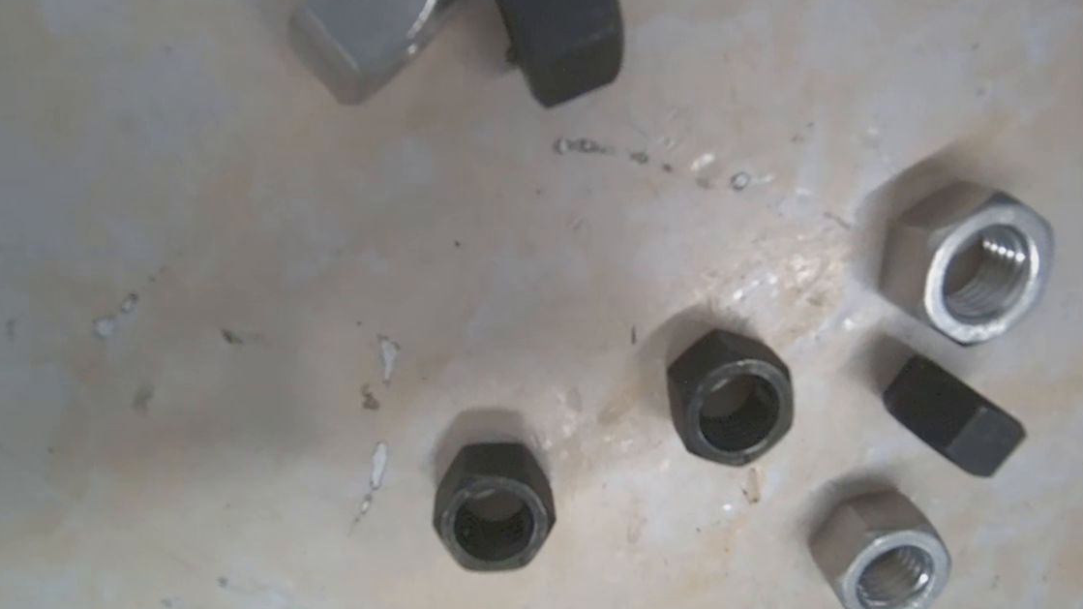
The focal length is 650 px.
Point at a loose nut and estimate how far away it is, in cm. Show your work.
Location: (952, 413)
Edges: (931, 446), (972, 388)
Size in pixels = √((972 − 931)² + (446 − 388)²) = 71 px
True size ≈ 1.2 cm
Depth = focal length × true size / size in pixels = 650 × 1.2 / 71 = 11.0 cm
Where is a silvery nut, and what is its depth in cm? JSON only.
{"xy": [366, 15], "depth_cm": 7.8}
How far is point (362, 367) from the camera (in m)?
0.117
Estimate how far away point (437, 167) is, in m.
0.106
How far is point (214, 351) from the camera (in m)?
0.113
